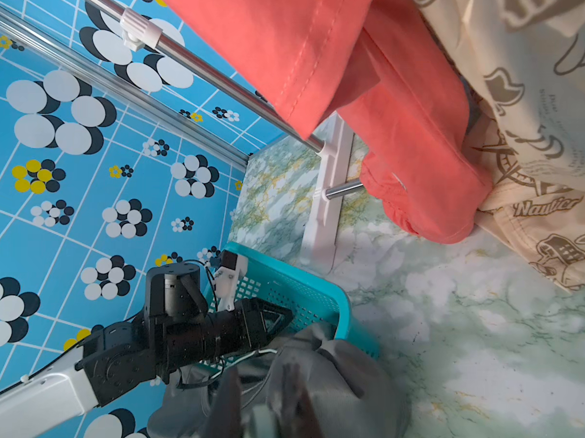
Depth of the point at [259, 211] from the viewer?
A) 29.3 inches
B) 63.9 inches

A)

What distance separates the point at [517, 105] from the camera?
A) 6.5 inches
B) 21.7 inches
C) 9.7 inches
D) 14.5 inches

A)

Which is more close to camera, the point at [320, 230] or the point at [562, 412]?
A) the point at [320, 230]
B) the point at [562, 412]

B)

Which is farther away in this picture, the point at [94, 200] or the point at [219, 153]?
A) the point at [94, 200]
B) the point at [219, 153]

B)

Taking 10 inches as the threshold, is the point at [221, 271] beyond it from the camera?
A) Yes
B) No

A)

